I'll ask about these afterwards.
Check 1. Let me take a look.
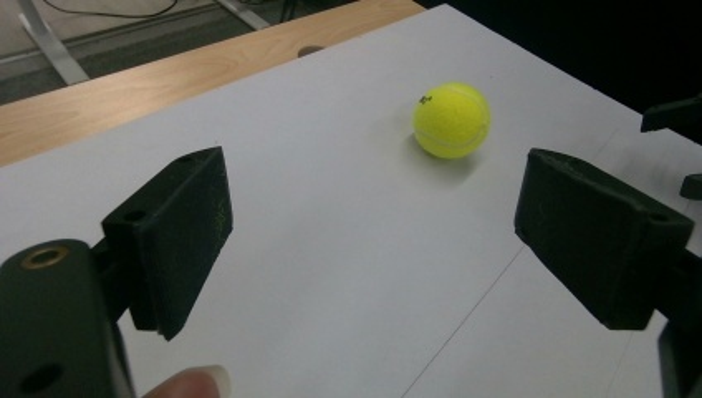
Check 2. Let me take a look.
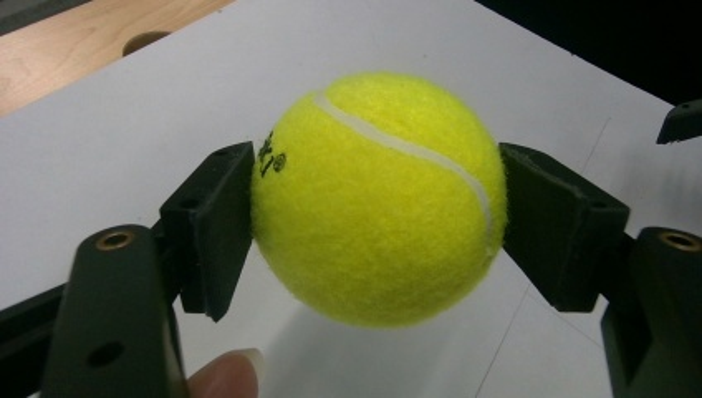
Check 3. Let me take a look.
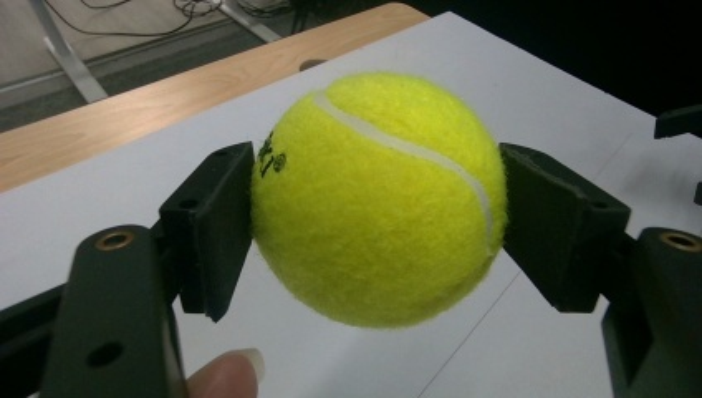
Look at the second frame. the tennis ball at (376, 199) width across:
6.7 centimeters
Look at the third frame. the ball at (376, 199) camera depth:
8.0 centimeters
